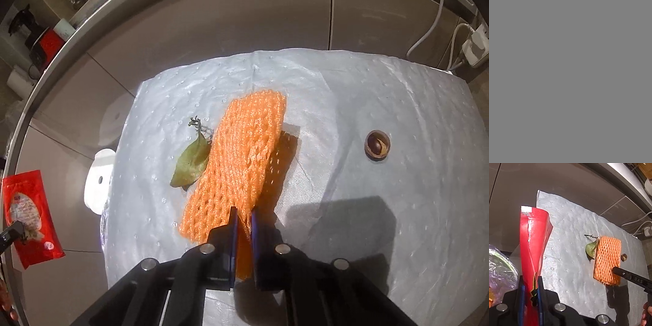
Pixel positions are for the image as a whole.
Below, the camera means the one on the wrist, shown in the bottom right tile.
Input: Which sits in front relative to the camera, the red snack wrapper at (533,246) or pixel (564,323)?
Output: Pixel (564,323)
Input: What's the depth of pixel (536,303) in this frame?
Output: 9.5 cm
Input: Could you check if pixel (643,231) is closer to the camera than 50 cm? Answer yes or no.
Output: No
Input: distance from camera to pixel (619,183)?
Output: 44.9 cm
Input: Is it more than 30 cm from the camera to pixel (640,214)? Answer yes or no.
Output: Yes
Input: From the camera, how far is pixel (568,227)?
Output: 35.3 cm
